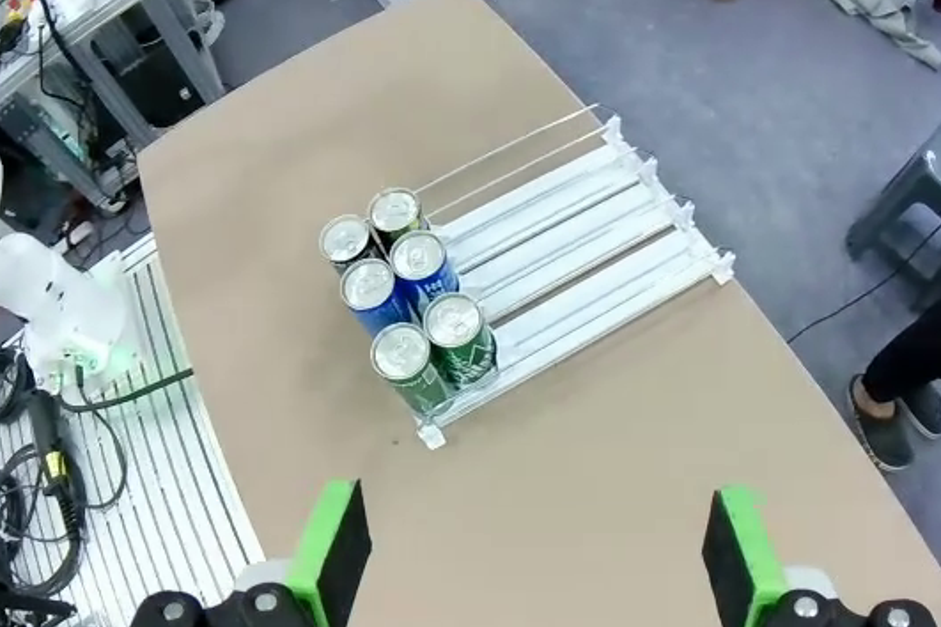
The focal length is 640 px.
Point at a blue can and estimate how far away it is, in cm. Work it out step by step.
Pixel: (371, 293)
Endpoints: (350, 306), (395, 285)
Size in pixels = √((395 - 350)² + (306 - 285)²) = 50 px
Real size ≈ 4.6 cm
Depth = focal length · real size / size in pixels = 640 · 4.6 / 50 = 58.9 cm
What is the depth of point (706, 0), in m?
2.089
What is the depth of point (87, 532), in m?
0.762
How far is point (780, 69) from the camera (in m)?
1.944
